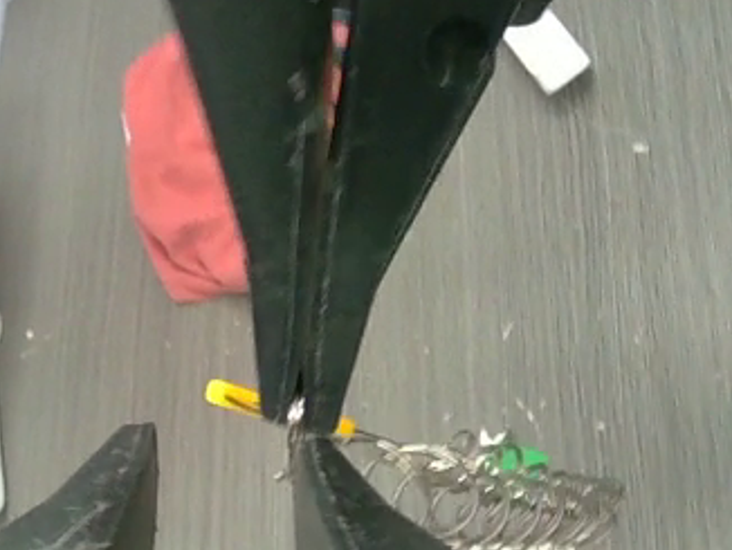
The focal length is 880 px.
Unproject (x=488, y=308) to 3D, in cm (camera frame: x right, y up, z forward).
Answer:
(7.0, -2.1, 53.1)

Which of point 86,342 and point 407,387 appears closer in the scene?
point 407,387

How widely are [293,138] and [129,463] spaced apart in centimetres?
5.0

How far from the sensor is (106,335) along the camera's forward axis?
678 mm

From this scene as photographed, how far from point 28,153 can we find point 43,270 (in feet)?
0.44

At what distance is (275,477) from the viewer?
56.1 cm

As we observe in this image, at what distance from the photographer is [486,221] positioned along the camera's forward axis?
55.2 cm

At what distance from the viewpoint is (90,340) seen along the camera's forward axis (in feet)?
2.25

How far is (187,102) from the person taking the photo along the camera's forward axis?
0.66 metres

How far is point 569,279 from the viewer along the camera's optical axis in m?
0.51

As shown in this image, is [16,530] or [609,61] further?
[609,61]

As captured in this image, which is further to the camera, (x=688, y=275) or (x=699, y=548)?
(x=688, y=275)

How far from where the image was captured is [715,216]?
1.604ft

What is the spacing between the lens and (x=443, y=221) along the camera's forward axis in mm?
565

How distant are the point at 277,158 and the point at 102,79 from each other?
720 millimetres

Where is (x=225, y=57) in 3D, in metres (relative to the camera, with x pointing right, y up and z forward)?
(-0.018, 0.027, 0.112)

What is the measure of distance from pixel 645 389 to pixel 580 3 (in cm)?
24.4
